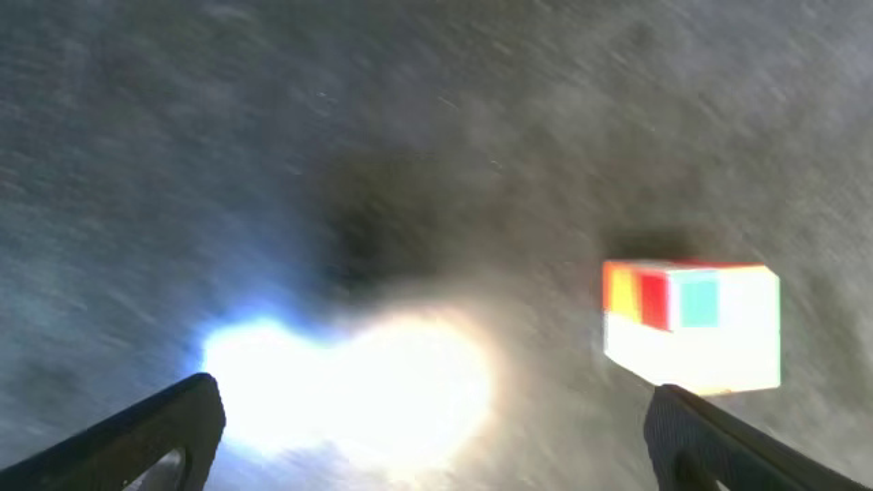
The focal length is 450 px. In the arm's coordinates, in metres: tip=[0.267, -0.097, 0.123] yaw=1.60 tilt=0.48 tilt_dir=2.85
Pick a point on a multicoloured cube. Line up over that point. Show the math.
Multicoloured cube: pixel (694, 323)
Where the gripper would land: (397, 303)
Offset right in the picture ≈ 0.118 m
Offset up in the picture ≈ 0.001 m
Picture right, in the arm's axes = (cos(yaw), sin(yaw)) = (cos(1.60), sin(1.60)) = (-0.029, 1.000)
Picture up, in the arm's axes = (-sin(yaw), cos(yaw)) = (-1.000, -0.029)
Move = offset right × picture right + offset up × picture up = 0.118 × (-0.029, 1.000) + 0.001 × (-1.000, -0.029) = (-0.004, 0.118) m
Target = tip + move = (0.267, -0.097) + (-0.004, 0.118) = (0.263, 0.021) m
Distance to move = √((-0.004)² + 0.118²) = 0.118 m
Lined up before the move (within 0.02 m)? 0.118 ≥ 0.02, so no
